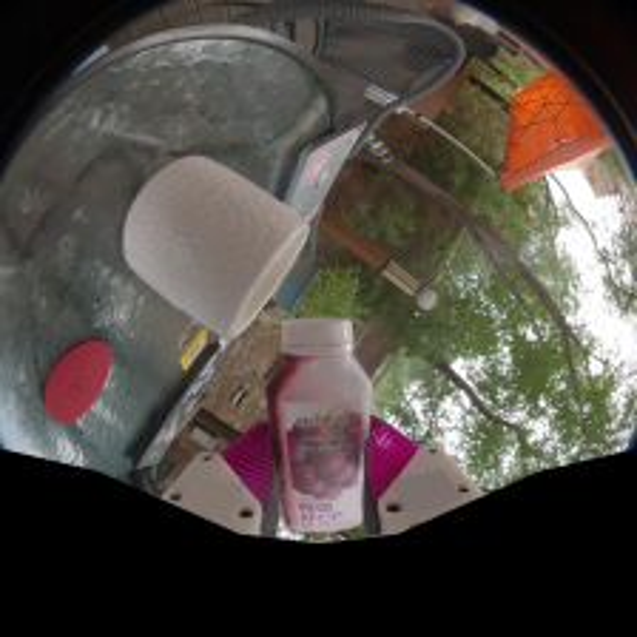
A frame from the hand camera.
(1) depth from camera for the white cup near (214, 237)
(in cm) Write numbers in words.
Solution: eleven centimetres
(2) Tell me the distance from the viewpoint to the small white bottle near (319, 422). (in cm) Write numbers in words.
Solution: eleven centimetres
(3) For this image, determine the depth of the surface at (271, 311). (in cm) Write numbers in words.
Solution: sixty-five centimetres
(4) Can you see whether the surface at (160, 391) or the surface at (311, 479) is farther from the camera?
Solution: the surface at (160, 391)
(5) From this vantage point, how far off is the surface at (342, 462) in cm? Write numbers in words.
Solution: eleven centimetres
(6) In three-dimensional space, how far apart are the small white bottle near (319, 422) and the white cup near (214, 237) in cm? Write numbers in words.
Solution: ten centimetres
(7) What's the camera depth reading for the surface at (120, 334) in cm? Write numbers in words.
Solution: nineteen centimetres
